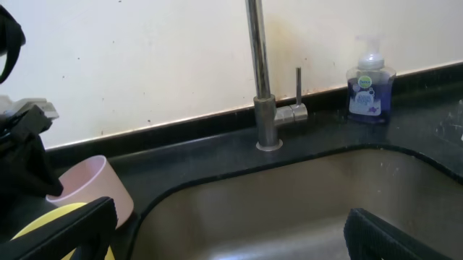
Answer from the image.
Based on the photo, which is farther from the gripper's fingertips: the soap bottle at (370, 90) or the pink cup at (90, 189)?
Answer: soap bottle
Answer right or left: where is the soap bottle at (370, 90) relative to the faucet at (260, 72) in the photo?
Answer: right
